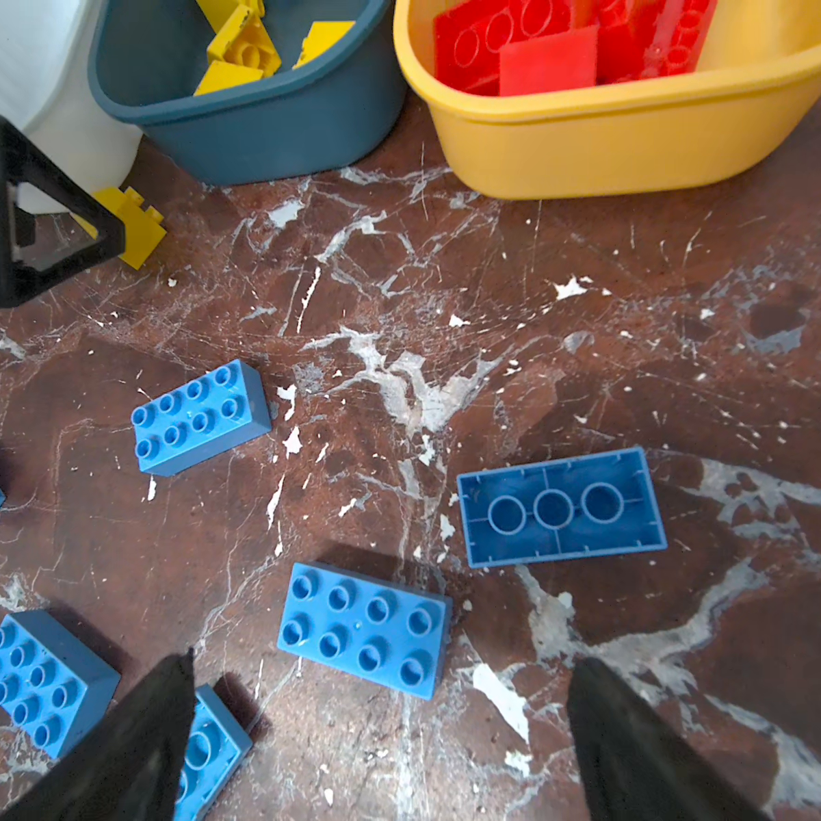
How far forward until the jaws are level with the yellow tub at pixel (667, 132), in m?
0.120 meters.
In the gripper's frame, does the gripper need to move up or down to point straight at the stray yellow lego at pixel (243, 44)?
Up.
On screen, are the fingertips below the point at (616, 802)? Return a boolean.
False.
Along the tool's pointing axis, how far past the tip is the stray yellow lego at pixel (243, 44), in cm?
26.3 centimeters.
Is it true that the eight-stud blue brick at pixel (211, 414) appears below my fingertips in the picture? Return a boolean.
False.
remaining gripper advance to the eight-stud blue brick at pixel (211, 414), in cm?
13.4 centimeters.
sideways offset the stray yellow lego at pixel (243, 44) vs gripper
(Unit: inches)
Left 2.8 inches.
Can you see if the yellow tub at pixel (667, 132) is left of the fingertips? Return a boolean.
False
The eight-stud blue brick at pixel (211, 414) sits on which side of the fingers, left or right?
Left.
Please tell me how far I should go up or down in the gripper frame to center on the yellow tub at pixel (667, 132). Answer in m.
Up 0.097 meters.
